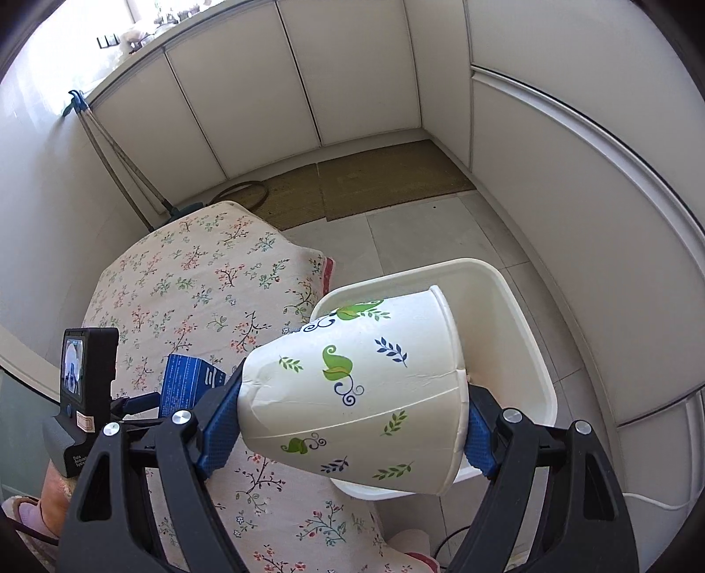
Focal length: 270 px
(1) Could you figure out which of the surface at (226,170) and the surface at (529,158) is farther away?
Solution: surface at (226,170)
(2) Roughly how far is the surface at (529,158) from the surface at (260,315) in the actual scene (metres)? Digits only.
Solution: 0.542
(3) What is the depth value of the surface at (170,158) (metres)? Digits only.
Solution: 0.806
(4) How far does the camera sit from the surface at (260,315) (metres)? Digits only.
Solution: 0.315
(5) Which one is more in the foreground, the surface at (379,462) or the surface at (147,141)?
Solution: surface at (379,462)
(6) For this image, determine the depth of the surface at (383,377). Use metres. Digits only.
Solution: 0.086
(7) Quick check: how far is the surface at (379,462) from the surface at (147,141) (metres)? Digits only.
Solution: 1.188
